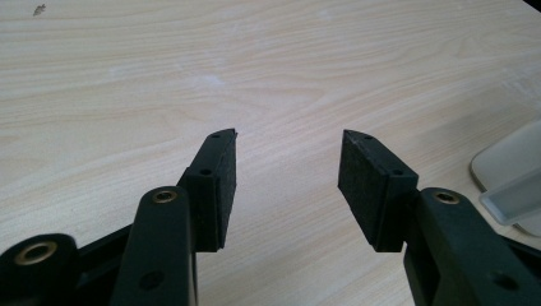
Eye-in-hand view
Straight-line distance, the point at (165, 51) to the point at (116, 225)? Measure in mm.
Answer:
142 mm.
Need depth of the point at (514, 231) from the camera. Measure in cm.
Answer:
19.9 cm.
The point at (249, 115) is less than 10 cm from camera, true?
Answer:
No.
